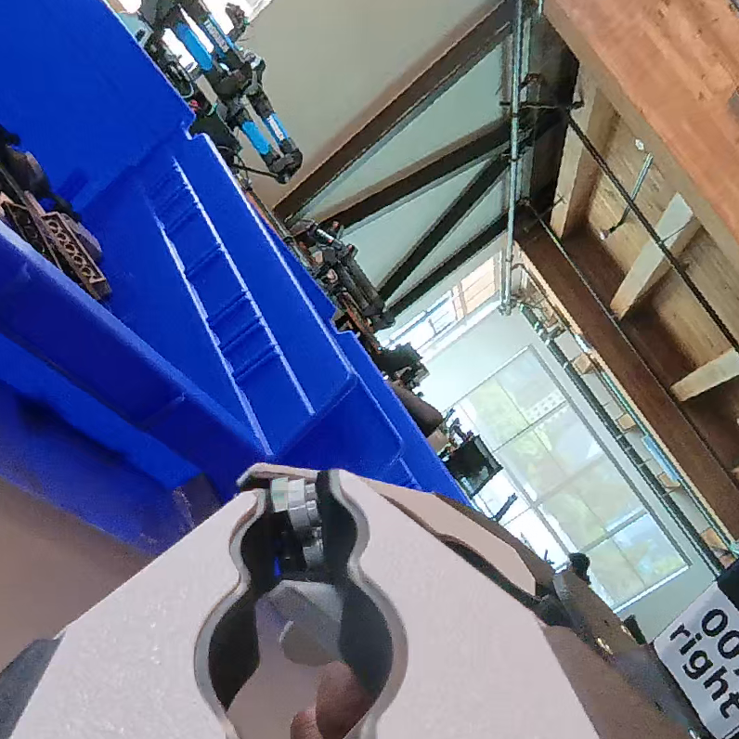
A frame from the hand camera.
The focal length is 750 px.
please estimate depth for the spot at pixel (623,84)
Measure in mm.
5116 millimeters, roughly.
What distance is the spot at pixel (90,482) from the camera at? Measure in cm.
Depth: 28.6 centimeters.
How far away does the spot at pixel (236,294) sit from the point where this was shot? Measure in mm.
Looks like 413 millimeters.
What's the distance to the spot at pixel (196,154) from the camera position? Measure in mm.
Close to 507 millimeters.
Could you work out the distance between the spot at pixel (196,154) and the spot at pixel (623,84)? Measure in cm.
Approximately 505.0 centimeters.
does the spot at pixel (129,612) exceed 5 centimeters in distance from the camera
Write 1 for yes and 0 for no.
1
